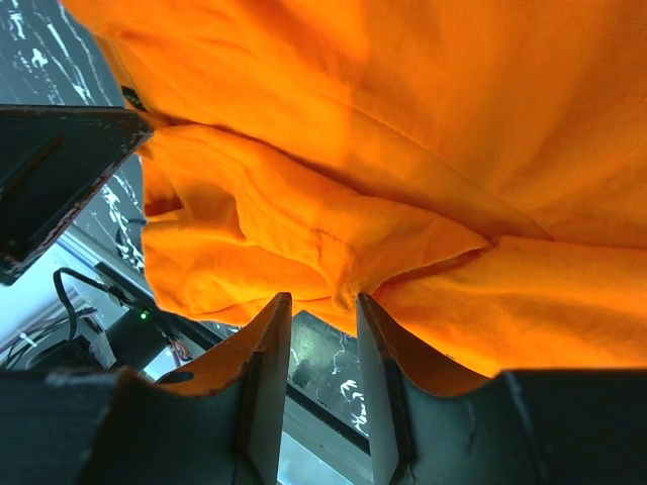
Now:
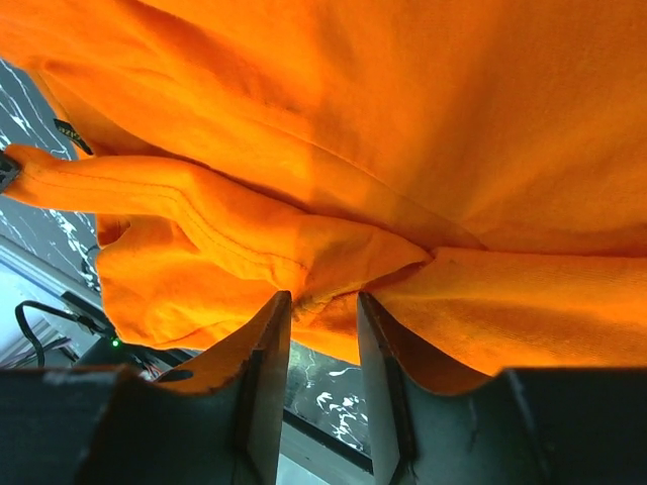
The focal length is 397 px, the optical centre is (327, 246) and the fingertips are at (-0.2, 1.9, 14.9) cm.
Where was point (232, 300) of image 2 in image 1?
[274, 278]
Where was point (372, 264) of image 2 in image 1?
[427, 250]
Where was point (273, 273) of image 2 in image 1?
[320, 254]
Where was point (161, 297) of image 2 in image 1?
[203, 269]
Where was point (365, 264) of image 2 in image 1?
[420, 249]
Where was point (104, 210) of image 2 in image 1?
[161, 180]
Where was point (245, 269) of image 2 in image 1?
[293, 247]
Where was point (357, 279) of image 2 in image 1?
[409, 265]
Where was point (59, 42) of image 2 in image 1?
[141, 10]
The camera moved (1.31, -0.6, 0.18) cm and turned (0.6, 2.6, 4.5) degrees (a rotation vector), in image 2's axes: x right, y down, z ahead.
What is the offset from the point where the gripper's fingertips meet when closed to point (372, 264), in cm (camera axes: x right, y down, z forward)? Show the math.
Same point in image 1: (427, 250)
Lens distortion: small
Without the rotation = (427, 250) rotated by (-0.6, -2.6, -4.5) degrees = (408, 247)
Disparity in x = 408 - 372 = 36 px
Pixels from centre = 408 - 327 = 81 px
Depth = (focal length × move right - pixels from centre × move ahead) / disparity = (397 × 1.31 - 81 × 0.18) / 36 = (520.07 - 14.58) / 36 = 505.49 / 36 = 14.0 cm
Right of the camera = (x - centre x) × depth / focal length = (372 - 327) × 14.0 / 397 = 1.6 cm
Down from the camera = (y - centre y) × depth / focal length = (264 - 246) × 14.0 / 397 = 0.6 cm
From the fingertips = (right, down, depth) - fingertips = (1.6, 0.6, 14.0) - (-0.2, 1.9, 14.9) = (1.8, -1.3, -0.9) cm
Between the fingers? maybe
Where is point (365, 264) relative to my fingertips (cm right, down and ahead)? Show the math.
Same point in image 1: (420, 249)
Lens distortion: small
Without the rotation = (420, 249) rotated by (-0.6, -2.6, -4.5) degrees = (401, 247)
Disparity in x = 401 - 365 = 36 px
Pixels from centre = 401 - 327 = 74 px
Depth = (focal length × move right - pixels from centre × move ahead) / disparity = (397 × 1.31 - 74 × 0.18) / 36 = (520.07 - 13.32) / 36 = 506.75 / 36 = 14.1 cm
Right of the camera = (x - centre x) × depth / focal length = (365 - 327) × 14.1 / 397 = 1.3 cm
Down from the camera = (y - centre y) × depth / focal length = (264 - 246) × 14.1 / 397 = 0.6 cm
From the fingertips = (right, down, depth) - fingertips = (1.3, 0.6, 14.1) - (-0.2, 1.9, 14.9) = (1.5, -1.3, -0.8) cm
Between the fingers? maybe
